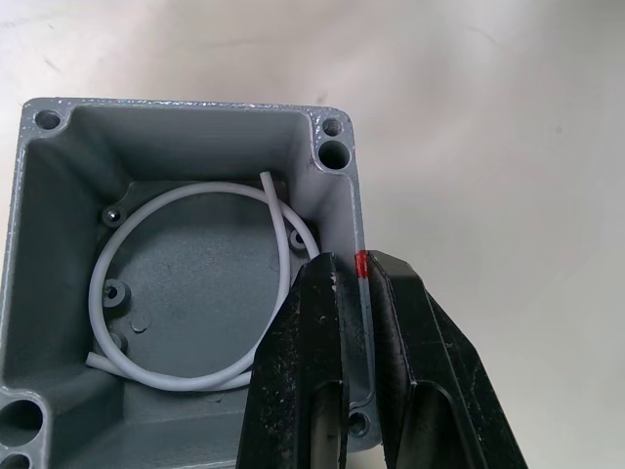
> Depth of the grey box seen at x=177, y=294 from the viewer? Answer in a sentence.
Looking through the camera, the grey box seen at x=177, y=294 is about 0.107 m away.
> Which one is more distant from the lens: pixel x=155, y=210 or pixel x=355, y=400? Answer in a sentence.
Between pixel x=155, y=210 and pixel x=355, y=400, the greater distance from the camera belongs to pixel x=155, y=210.
> What distance is pixel x=168, y=277 from the camera at? Answer in a sentence.
The camera sees pixel x=168, y=277 at a depth of 0.108 m.
> Tell me the distance from the viewpoint to pixel x=117, y=199. Answer in a sentence.
Relative to the camera, pixel x=117, y=199 sits at a depth of 0.110 m.
> So how far away from us is pixel x=90, y=156 in this picture? Answer in a sentence.
The camera sees pixel x=90, y=156 at a depth of 0.092 m.
> Distance of pixel x=398, y=333 from the lens? Answer in a sentence.
Along the camera's viewing axis, pixel x=398, y=333 is 0.066 m out.
